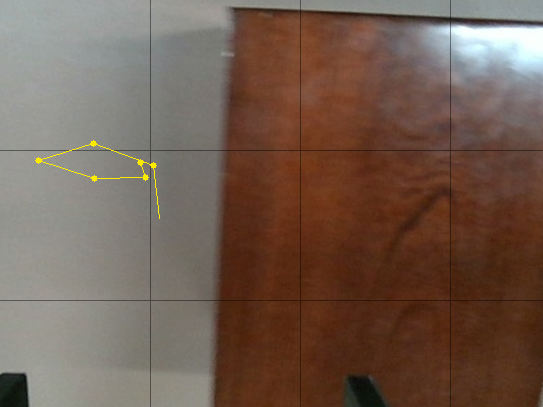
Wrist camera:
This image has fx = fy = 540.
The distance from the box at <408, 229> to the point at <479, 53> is 128 millimetres.
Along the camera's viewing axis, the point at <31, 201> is 587 millimetres out.
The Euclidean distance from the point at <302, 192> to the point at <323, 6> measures 260 millimetres.
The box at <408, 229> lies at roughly 396 millimetres from the camera.
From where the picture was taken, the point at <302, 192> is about 384 millimetres away.
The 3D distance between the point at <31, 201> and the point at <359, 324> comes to 392 millimetres.
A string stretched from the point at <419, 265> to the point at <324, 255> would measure 69 millimetres.
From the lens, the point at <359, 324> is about 412 millimetres away.
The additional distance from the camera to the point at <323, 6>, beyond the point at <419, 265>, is 151 millimetres.
